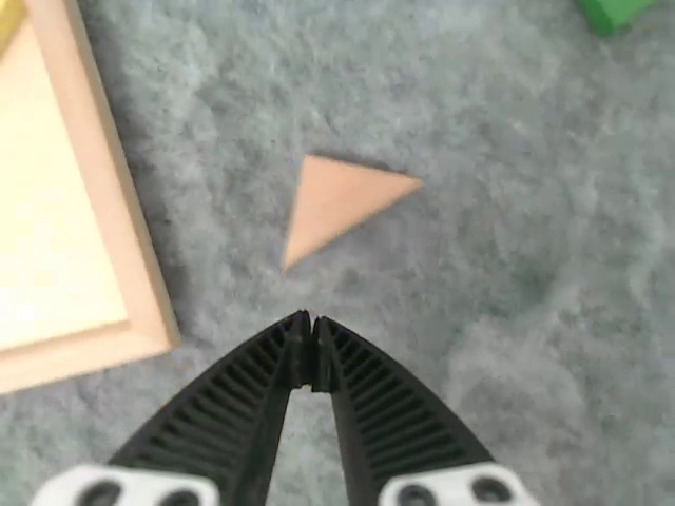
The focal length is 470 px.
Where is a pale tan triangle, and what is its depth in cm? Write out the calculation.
Location: (338, 201)
Opposite edges: (309, 154), (353, 225)
Span in the image = sqrt((353 - 309)^2 + (225 - 154)^2) = 84 px
Physical span: about 2.5 cm
Depth = focal length * physical span / span in the image = 470 * 2.5 / 84 = 14.0 cm
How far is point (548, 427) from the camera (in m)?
0.160
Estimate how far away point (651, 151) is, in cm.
14.6
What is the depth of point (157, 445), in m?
0.083
